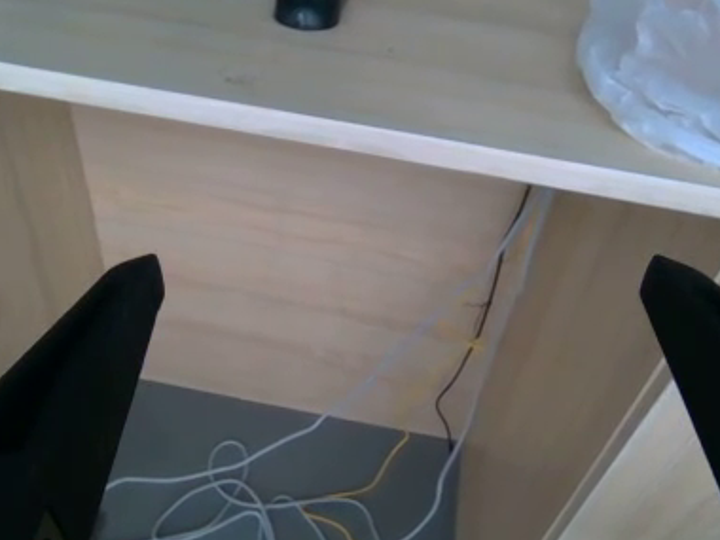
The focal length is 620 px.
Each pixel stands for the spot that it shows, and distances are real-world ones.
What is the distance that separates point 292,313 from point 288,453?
29.8 cm

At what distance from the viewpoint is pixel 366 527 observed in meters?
1.121

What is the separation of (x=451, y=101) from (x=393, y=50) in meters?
0.085

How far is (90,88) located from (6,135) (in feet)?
1.660

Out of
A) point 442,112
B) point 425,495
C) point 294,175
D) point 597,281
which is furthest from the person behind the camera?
point 425,495

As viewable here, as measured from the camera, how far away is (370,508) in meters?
1.144

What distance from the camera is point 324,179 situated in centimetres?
93.0

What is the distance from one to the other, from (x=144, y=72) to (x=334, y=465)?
3.122 feet

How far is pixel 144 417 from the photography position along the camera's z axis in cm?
124.1

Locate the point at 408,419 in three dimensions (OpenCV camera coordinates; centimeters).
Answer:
(10.0, 30.5, 125.0)

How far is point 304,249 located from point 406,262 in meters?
0.166

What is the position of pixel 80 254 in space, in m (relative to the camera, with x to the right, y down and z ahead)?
(-0.451, -0.022, 1.017)

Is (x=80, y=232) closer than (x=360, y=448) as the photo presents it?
Yes

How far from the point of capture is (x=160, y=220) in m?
1.022

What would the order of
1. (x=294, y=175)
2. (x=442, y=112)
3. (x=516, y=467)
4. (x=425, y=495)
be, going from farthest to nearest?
(x=425, y=495) > (x=294, y=175) > (x=516, y=467) > (x=442, y=112)

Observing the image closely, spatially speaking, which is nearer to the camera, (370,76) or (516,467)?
(370,76)

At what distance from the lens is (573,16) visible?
1.856 feet

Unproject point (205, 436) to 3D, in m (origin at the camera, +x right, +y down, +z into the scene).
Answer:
(-0.301, 0.331, 1.218)

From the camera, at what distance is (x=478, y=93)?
425 mm

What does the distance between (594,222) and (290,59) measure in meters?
0.402

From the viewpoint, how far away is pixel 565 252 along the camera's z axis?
0.765 meters

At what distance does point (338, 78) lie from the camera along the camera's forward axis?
0.421 m

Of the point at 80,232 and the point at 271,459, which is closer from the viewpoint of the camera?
the point at 80,232
